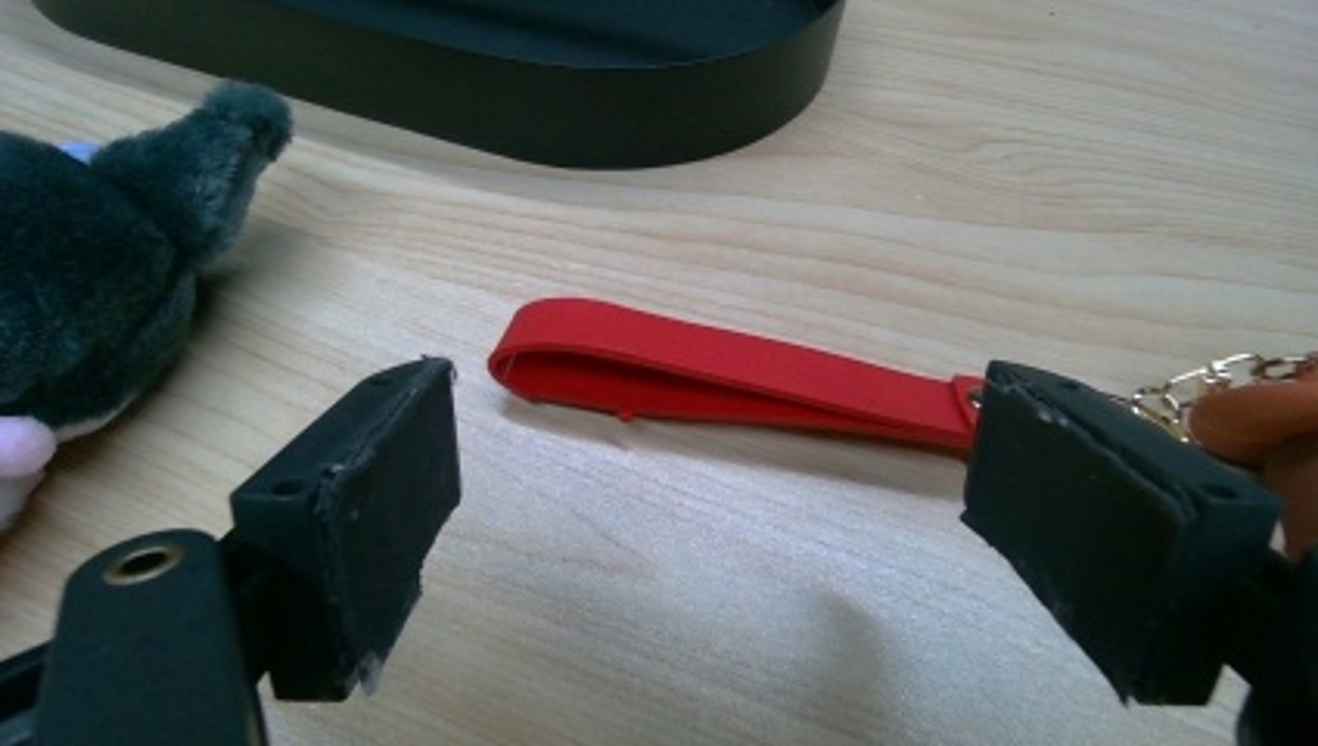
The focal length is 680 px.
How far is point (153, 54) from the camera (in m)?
0.207
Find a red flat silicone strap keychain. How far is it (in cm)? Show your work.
Pixel: (732, 377)
Edges: (726, 422), (744, 333)
Size in pixels = sqrt((744 - 726)^2 + (422 - 333)^2) = 91 px
True size ≈ 1.8 cm
Depth = focal length * true size / size in pixels = 680 * 1.8 / 91 = 13.5 cm
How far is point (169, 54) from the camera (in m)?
0.205
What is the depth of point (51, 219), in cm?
11.3
